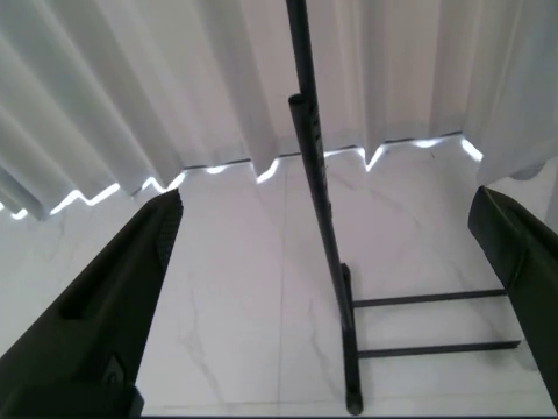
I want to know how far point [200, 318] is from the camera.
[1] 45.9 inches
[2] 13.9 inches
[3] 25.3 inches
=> 1
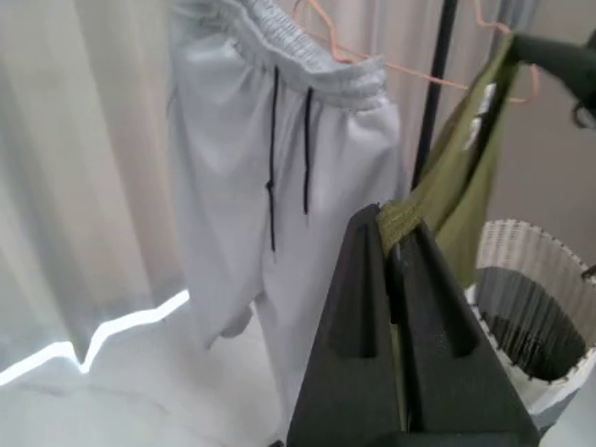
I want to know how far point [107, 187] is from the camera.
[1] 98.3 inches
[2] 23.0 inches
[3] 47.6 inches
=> 3
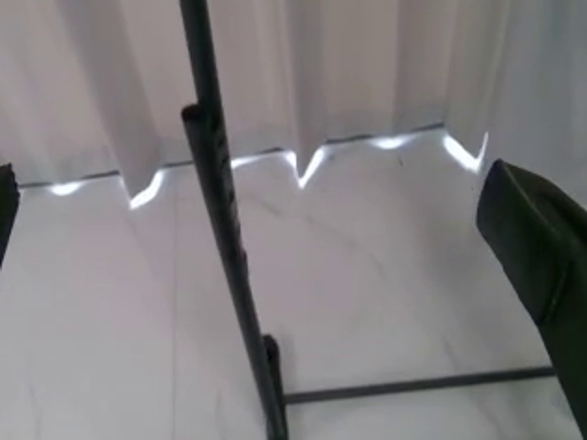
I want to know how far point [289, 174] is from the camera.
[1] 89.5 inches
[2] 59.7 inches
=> 2
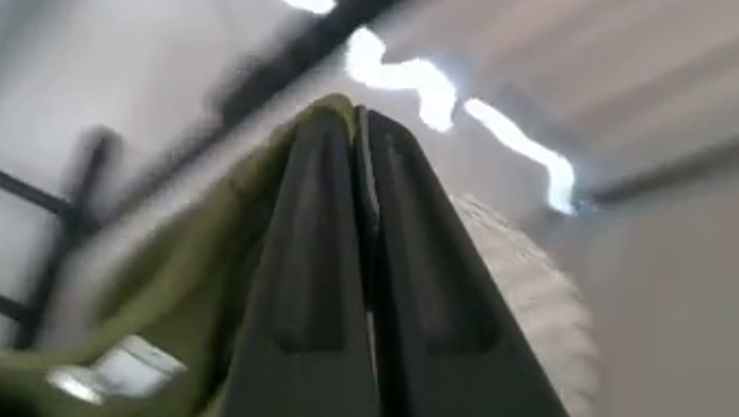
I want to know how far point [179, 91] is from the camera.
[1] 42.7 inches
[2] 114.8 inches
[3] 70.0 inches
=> 1
